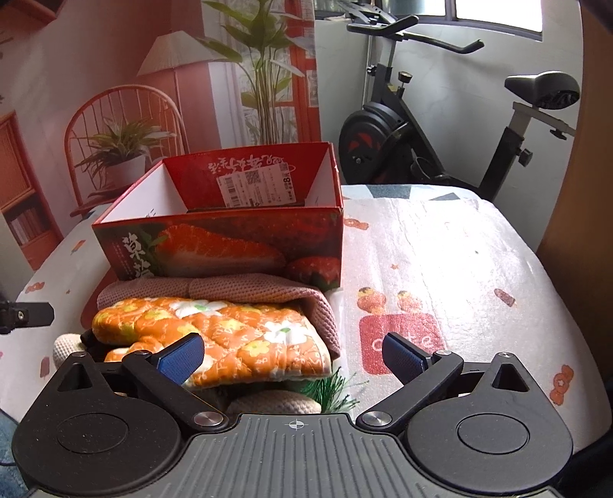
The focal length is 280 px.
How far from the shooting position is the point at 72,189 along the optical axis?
726mm

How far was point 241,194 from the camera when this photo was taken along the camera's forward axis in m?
0.50

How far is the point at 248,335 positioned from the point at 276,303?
0.08m

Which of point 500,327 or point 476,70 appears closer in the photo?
point 500,327

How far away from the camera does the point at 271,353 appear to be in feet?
0.61

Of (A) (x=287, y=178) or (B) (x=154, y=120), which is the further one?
(B) (x=154, y=120)

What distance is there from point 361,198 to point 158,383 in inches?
21.05

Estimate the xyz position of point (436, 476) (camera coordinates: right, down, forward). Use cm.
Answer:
(2.6, 3.8, 3.7)

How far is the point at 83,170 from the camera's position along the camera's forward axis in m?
0.71

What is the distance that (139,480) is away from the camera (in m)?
0.04

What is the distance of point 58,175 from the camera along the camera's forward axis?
669 mm

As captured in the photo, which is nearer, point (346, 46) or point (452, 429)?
point (452, 429)

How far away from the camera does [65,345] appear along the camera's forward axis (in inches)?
8.38

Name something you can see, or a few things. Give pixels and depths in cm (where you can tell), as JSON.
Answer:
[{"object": "window", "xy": [498, 15]}, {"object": "white cloth", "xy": [459, 249], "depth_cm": 40.4}, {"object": "exercise bike", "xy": [384, 141], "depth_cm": 105.5}, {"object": "red box", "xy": [229, 245], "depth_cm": 30.1}, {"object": "brown wooden panel", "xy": [590, 153]}]

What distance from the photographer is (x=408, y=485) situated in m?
0.04

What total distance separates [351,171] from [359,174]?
0.225ft

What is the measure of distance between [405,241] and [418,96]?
1099 mm

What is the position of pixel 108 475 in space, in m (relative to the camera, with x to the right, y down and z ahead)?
(-0.034, 0.038, 0.033)
